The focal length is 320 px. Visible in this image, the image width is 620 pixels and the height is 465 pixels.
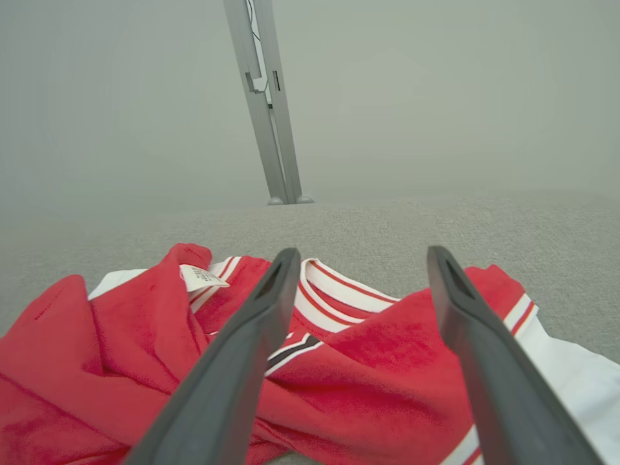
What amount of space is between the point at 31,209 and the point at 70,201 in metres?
0.122

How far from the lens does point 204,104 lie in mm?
663

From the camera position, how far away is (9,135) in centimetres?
75.5

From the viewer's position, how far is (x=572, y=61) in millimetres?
522

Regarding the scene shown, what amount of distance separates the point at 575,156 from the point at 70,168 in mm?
1125

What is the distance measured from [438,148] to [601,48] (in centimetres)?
33.8

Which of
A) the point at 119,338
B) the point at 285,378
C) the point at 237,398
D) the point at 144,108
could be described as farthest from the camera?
the point at 144,108

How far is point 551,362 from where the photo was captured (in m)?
0.174

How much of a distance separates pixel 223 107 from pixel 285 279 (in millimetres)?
648

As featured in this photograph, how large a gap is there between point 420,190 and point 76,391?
26.17 inches

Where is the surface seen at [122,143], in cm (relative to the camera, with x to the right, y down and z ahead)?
(-40.2, -19.3, 73.1)

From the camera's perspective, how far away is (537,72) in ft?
1.774

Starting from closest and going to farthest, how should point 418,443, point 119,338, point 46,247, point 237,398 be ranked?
point 237,398 → point 418,443 → point 119,338 → point 46,247

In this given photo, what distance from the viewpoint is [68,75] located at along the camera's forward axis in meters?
0.667

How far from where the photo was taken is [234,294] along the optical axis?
271mm

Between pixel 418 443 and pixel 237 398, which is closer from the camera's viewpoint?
pixel 237 398

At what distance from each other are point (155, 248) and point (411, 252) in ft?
0.902

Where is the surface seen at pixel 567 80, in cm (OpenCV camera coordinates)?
(48.8, -29.2, 53.9)

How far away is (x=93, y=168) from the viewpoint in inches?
30.45

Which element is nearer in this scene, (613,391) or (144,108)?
(613,391)

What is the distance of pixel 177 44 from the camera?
0.610 metres

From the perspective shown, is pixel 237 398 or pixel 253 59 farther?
pixel 253 59

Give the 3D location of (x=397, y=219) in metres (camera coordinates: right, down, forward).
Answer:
(0.102, -0.015, 0.361)
